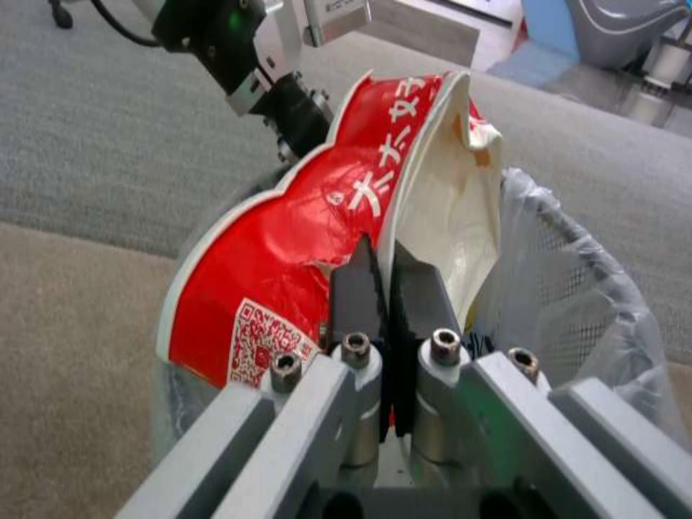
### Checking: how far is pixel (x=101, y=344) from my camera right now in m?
0.443

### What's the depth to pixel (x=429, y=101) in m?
0.153

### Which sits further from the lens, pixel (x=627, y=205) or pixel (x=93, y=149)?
pixel (x=627, y=205)

